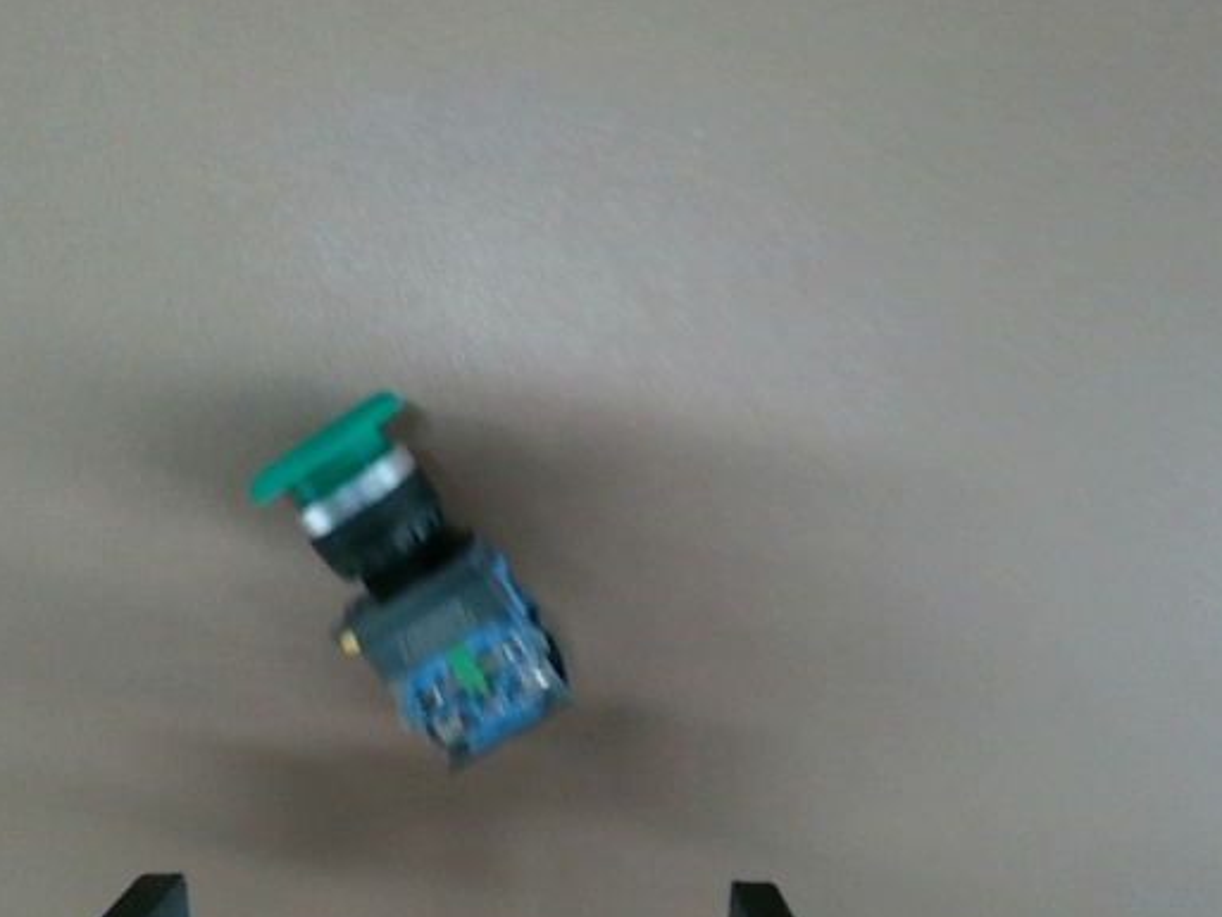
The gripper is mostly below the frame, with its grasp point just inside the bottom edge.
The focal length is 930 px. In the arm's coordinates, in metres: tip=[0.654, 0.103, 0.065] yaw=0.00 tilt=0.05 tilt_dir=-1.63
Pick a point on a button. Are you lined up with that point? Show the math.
Button: at (415, 589)
Going straight down, the gripper lands at: (483, 756)
Gap right in the picture ≈ -0.012 m
Gap up in the picture ≈ 0.049 m
Picture right, in the arm's axes = (cos(yaw), sin(yaw)) = (cos(0.00), sin(0.00)) = (1.000, 0.000)
Picture up, in the arm's axes = (-sin(yaw), cos(yaw)) = (0.000, 1.000)
Move = gap right * picture right + gap up * picture up = -0.012 * (1.000, 0.000) + 0.049 * (0.000, 1.000) = (-0.012, 0.049) m
Target = tip + move = (0.654, 0.103) + (-0.012, 0.049) = (0.642, 0.152) m
Distance to move = sqrt((-0.012)^2 + 0.049^2) = 0.050 m
Lined up (within 0.02 m)? 0.050 >= 0.02, so no
